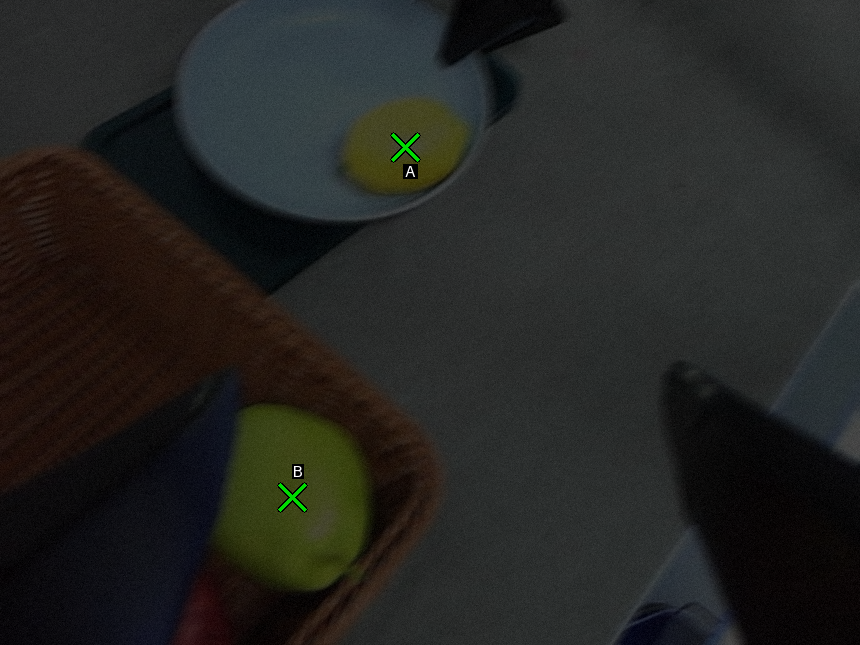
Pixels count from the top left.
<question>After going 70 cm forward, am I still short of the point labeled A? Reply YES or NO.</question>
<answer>NO.</answer>
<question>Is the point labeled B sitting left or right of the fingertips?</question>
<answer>left</answer>
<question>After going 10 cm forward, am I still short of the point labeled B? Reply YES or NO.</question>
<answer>YES.</answer>
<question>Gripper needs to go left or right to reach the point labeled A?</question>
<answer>left</answer>
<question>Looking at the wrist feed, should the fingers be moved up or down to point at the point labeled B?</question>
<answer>down</answer>
